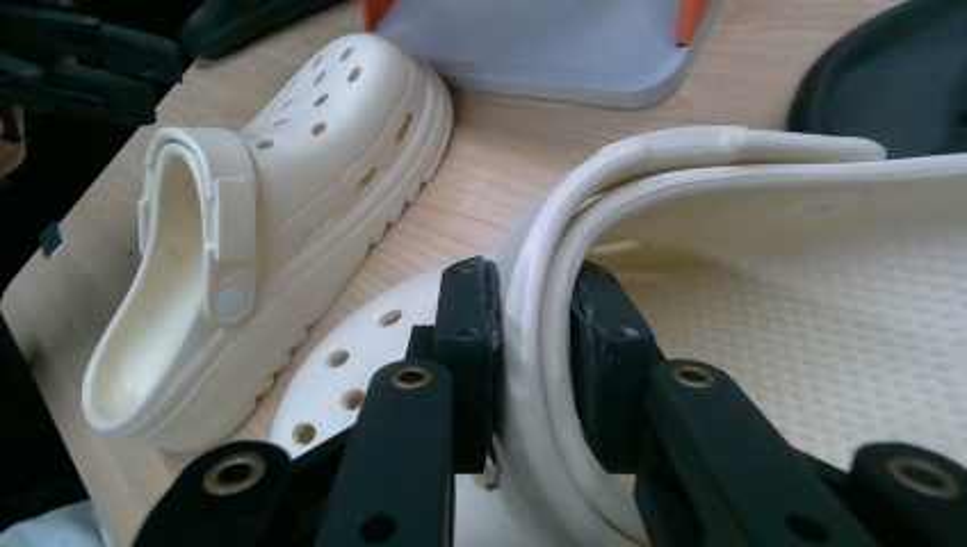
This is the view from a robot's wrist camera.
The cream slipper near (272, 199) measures 11.4 cm across.
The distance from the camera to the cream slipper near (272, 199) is 23.3 cm.
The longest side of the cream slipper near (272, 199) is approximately 24.3 cm.
